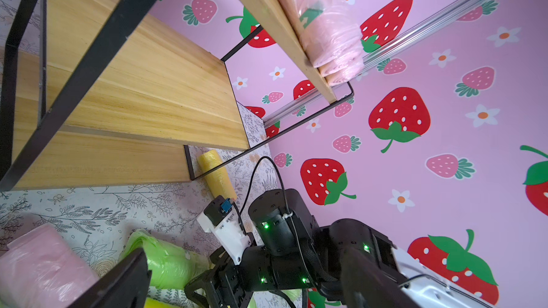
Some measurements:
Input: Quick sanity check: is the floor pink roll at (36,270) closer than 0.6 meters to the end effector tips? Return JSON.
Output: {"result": true}
